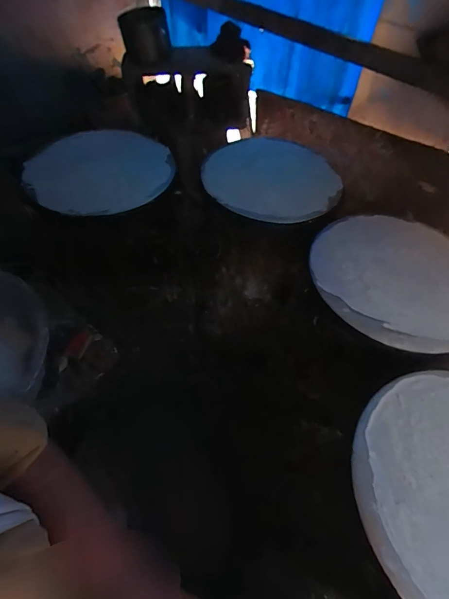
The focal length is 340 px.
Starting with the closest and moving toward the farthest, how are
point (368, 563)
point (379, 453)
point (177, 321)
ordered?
point (379, 453)
point (368, 563)
point (177, 321)

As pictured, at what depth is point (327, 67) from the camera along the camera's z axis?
1.026 m

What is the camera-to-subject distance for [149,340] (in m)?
1.350

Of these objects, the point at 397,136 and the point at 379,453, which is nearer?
the point at 379,453

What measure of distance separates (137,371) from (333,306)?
0.896 metres

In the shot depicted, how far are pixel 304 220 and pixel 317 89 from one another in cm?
55.9

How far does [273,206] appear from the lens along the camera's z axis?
0.838m

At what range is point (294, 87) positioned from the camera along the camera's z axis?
1163 mm

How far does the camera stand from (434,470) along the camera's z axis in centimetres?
49.4

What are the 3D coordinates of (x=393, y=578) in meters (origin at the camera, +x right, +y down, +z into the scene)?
(0.210, 0.348, 0.429)

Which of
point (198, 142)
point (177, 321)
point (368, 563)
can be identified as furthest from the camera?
point (177, 321)

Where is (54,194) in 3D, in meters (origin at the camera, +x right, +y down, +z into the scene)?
(-0.406, -0.251, 0.821)

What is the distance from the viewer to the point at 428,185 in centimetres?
99.5

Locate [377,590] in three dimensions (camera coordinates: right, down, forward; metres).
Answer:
(0.327, 0.623, 0.739)

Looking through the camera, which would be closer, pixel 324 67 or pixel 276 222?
pixel 276 222

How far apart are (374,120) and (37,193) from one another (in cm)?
95.2

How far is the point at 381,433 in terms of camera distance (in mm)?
526

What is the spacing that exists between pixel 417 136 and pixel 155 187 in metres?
0.731

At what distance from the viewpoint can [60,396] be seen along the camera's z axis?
86.1 centimetres

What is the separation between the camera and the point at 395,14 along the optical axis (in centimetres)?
82.5

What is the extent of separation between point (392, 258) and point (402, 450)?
16.28 inches

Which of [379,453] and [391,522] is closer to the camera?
[391,522]

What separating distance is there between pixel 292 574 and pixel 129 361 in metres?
0.859
